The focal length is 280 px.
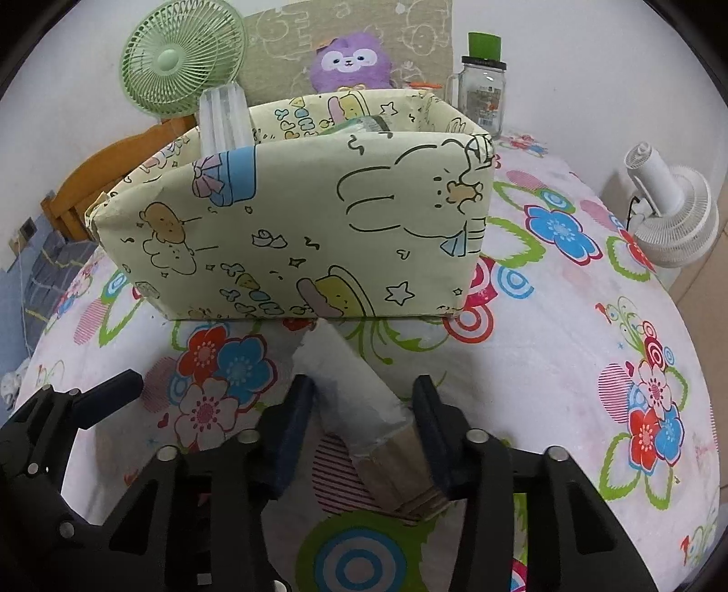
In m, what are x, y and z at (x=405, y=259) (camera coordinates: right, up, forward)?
(0.018, 0.021, 0.113)

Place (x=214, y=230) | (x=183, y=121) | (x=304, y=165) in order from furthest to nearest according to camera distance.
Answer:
(x=183, y=121), (x=214, y=230), (x=304, y=165)

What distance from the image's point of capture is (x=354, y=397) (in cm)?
10.8

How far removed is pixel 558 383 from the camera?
0.117m

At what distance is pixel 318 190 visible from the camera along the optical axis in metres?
0.087

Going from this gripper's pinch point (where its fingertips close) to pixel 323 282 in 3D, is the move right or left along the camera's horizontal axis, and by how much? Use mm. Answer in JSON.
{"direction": "left", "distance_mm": 18}

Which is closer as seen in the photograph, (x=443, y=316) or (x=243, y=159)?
(x=243, y=159)

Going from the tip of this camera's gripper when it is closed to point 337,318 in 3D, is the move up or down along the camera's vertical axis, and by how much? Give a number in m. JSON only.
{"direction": "up", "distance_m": 0.033}

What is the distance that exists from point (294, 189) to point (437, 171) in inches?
1.90

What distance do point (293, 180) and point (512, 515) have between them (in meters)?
0.115

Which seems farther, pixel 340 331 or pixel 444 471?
pixel 340 331

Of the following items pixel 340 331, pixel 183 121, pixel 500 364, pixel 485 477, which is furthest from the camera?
pixel 183 121

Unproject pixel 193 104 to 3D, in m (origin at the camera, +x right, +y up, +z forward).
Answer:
(-0.253, 0.310, 0.276)

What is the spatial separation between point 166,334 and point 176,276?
2.50 inches

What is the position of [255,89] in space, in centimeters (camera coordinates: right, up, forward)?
(-22.0, 45.8, 40.9)

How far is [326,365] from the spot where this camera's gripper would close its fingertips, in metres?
0.025

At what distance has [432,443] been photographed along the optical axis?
0.267 feet

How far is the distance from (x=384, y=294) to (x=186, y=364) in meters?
0.123

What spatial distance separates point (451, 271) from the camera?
0.117m

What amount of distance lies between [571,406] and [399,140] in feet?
0.469

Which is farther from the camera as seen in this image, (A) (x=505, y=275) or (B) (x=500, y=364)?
(A) (x=505, y=275)

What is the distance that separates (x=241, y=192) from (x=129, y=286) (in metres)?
0.212

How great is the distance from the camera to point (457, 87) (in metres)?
0.347

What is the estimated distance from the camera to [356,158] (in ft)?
0.257

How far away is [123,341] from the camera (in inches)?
6.22

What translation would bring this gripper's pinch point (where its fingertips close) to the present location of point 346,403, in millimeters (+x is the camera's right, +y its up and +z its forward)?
(-7, 0, -21)

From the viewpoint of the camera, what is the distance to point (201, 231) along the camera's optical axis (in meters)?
0.101
